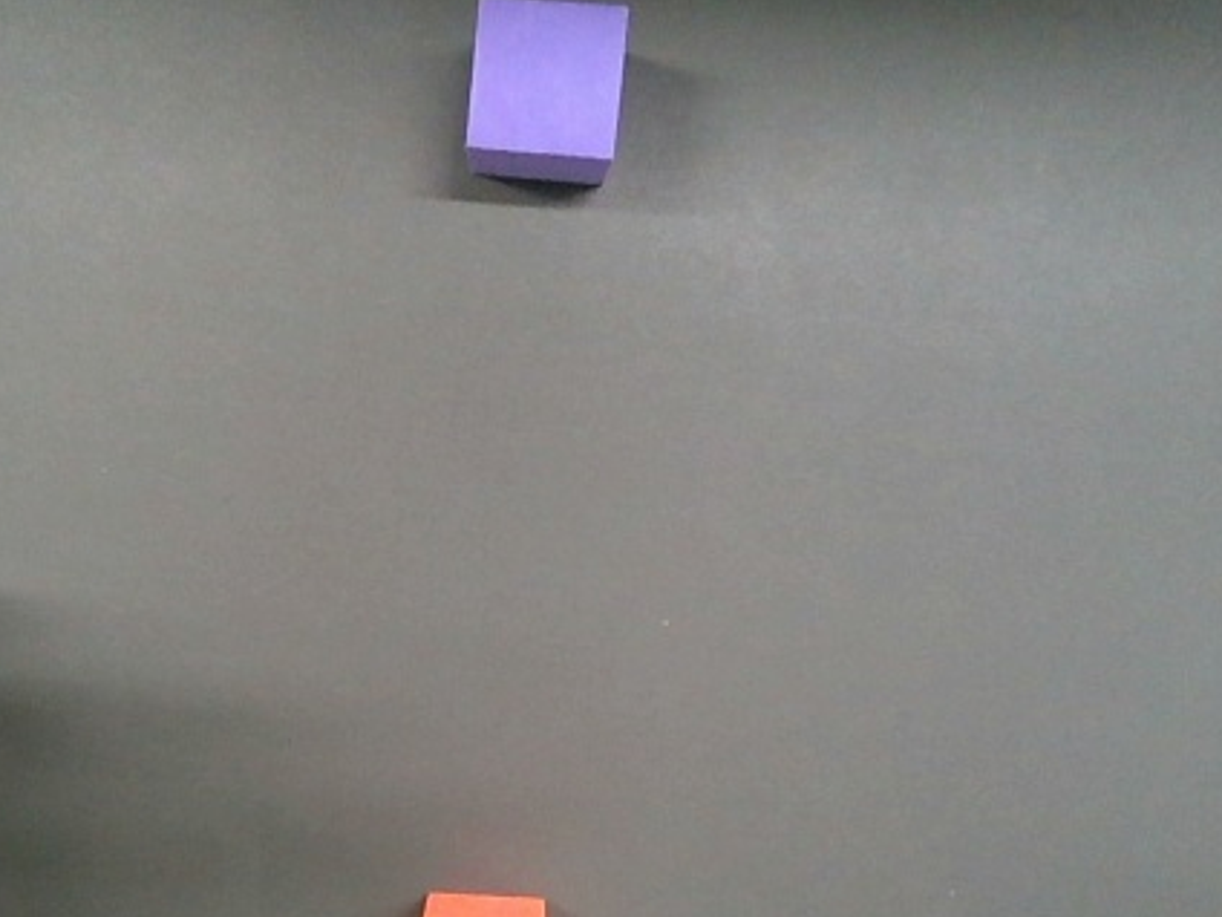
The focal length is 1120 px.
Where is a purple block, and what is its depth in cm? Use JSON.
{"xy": [549, 56], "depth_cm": 44.9}
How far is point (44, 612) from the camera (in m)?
0.56
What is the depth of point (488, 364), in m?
0.53
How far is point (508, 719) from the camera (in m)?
0.56
